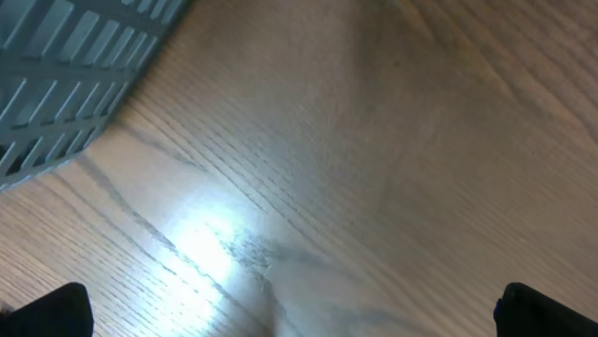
**Question:** whats closer to the camera the spot at pixel 118,71 or the spot at pixel 446,297
**Answer:** Should be the spot at pixel 118,71.

**Question:** Estimate depth: the spot at pixel 32,332. Answer in cm.
**Answer:** About 7.5cm from the camera.

**Question:** Measure how far the spot at pixel 580,304 and the spot at pixel 118,71 are from each other. Answer in cm.
**Answer:** Estimated: 37.7cm.

**Question:** depth of the spot at pixel 165,32
Answer in cm.
**Answer:** 29.1cm from the camera.

**Question:** What's the distance from my viewpoint to the spot at pixel 435,10? Answer in cm.
**Answer:** The depth is 30.9cm.

**Question:** Compute the depth of the spot at pixel 580,304 in camera coordinates. Answer in cm.
**Answer:** Close to 33.1cm.

**Question:** i need the depth for the spot at pixel 27,255
Answer in cm.
**Answer:** The depth is 34.6cm.

